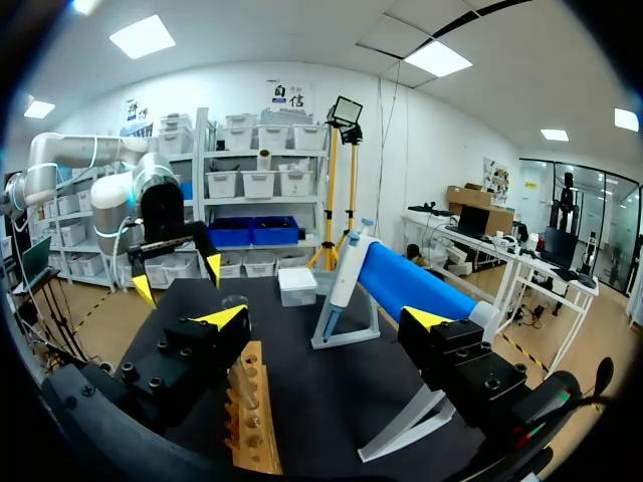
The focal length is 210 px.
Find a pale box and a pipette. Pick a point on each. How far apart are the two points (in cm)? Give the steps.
Pale box: at (298, 286), depth: about 58.6 cm
Pipette: at (344, 272), depth: about 31.6 cm
Difference in the image plane: about 13.7 cm
Depth difference = 58.6 - 31.6 = 27.0 cm
Total distance = sqrt(difference in the image plane^2 + depth difference^2) = sqrt(13.7^2 + 27.0^2) = 30.3 cm
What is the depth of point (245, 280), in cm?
72.6
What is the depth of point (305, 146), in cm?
177.1
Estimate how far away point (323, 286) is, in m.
0.662
